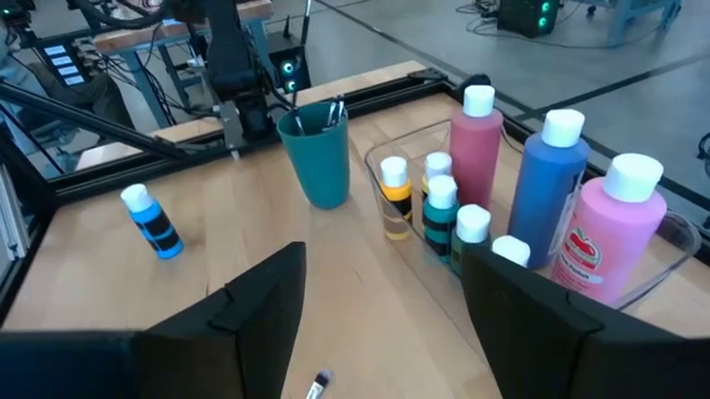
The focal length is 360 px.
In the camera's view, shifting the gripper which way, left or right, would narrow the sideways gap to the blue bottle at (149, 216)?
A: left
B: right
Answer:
A
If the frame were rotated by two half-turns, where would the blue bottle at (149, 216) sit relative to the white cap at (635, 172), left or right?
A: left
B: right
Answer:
A
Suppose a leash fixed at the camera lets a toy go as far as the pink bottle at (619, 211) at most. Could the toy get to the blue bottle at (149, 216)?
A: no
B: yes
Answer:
A
